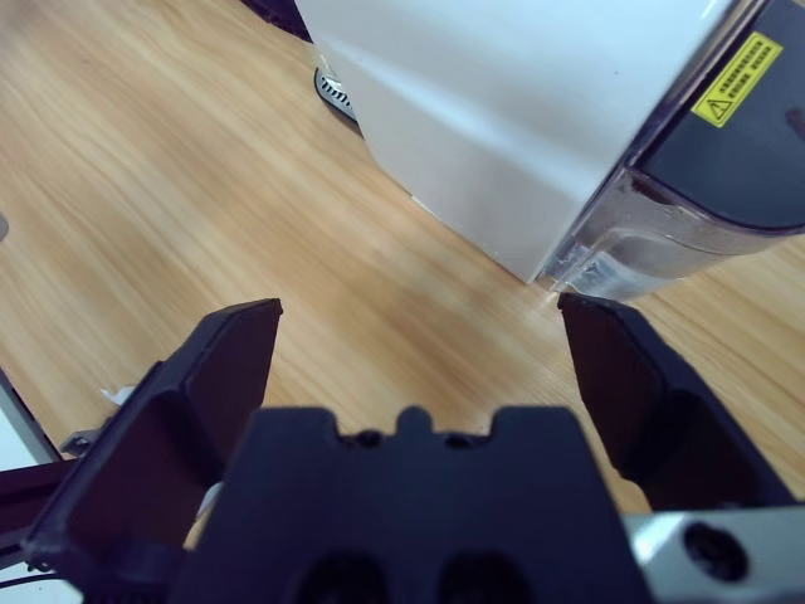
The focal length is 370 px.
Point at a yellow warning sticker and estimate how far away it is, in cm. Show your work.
Location: (732, 78)
Edges: (724, 68), (751, 90)
Apparent size = √((751 - 724)² + (90 - 68)²) = 35 px
True size ≈ 1.3 cm
Distance = focal length · true size / apparent size = 370 · 1.3 / 35 = 13.7 cm
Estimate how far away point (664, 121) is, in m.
0.135
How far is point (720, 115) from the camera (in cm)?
13.3
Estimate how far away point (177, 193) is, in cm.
35.8
